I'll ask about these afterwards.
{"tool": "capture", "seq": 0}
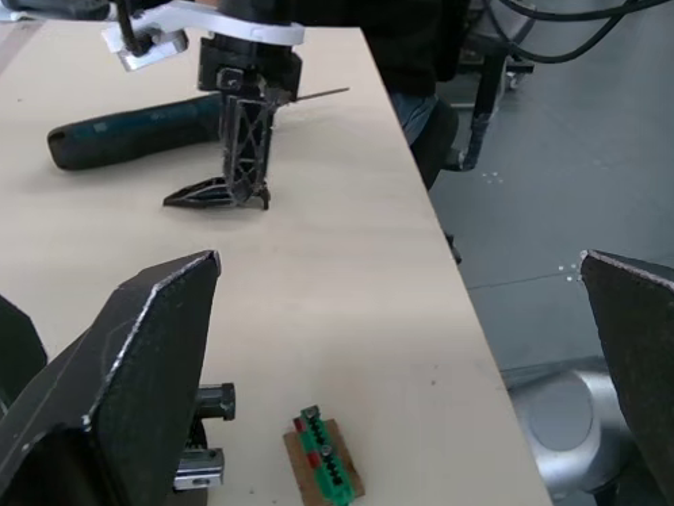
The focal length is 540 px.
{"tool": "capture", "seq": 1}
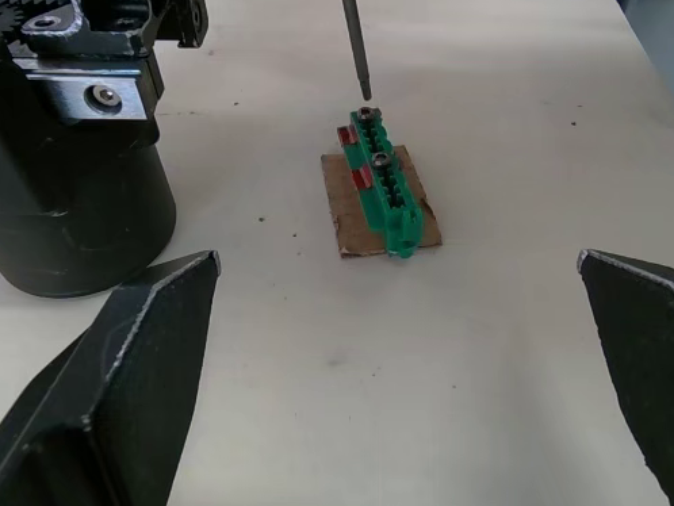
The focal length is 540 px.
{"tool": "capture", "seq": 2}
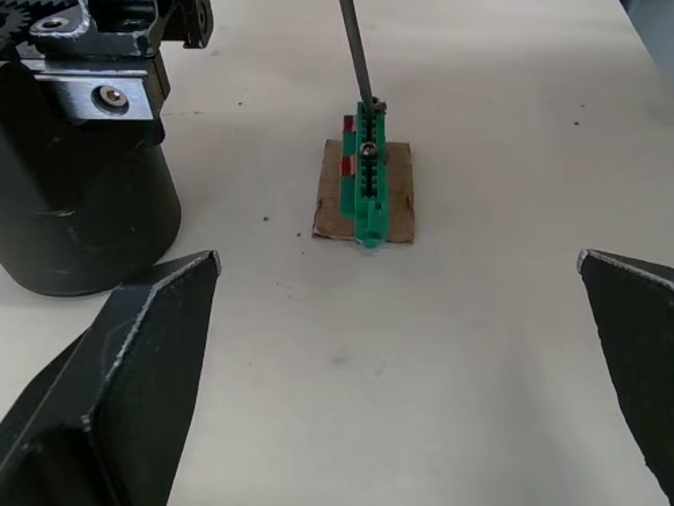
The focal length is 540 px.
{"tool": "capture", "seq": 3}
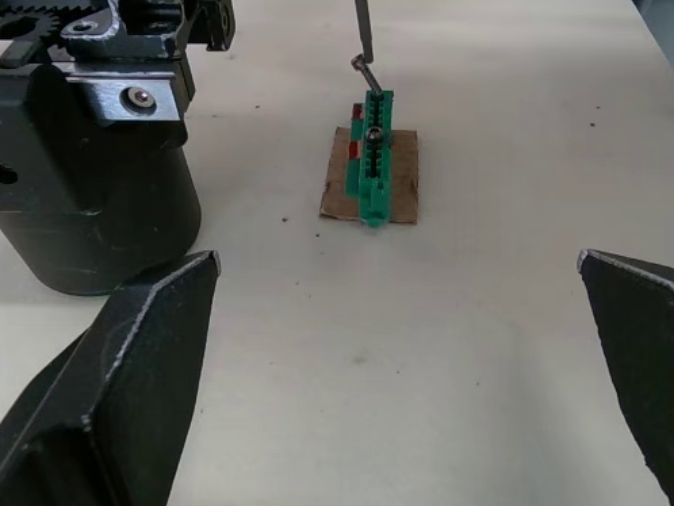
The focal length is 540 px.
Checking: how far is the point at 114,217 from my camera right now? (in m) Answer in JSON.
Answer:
{"answer_m": 0.120}
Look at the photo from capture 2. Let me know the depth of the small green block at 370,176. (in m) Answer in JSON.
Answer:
{"answer_m": 0.146}
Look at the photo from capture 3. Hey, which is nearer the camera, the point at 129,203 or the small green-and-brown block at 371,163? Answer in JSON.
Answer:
{"answer": "point at 129,203"}
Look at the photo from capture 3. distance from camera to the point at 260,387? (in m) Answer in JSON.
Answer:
{"answer_m": 0.122}
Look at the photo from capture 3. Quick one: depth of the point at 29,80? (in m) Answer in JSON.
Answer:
{"answer_m": 0.084}
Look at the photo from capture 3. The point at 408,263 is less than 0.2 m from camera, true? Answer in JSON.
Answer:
{"answer": true}
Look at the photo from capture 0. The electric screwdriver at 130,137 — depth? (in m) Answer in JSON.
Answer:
{"answer_m": 0.422}
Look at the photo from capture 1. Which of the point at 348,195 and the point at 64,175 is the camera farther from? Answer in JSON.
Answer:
{"answer": "point at 348,195"}
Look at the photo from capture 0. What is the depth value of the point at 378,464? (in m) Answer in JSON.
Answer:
{"answer_m": 0.257}
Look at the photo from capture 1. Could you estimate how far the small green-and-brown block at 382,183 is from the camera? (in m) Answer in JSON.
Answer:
{"answer_m": 0.140}
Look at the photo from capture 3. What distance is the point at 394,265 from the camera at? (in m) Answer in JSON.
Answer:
{"answer_m": 0.141}
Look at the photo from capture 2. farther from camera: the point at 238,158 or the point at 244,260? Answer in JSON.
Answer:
{"answer": "point at 238,158"}
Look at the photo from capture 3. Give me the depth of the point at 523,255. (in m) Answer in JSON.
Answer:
{"answer_m": 0.141}
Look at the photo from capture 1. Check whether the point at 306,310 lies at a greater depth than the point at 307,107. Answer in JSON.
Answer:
{"answer": false}
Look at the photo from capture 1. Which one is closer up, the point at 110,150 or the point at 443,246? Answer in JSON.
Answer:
{"answer": "point at 110,150"}
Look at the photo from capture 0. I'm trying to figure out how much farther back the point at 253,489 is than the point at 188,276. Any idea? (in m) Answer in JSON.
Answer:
{"answer_m": 0.163}
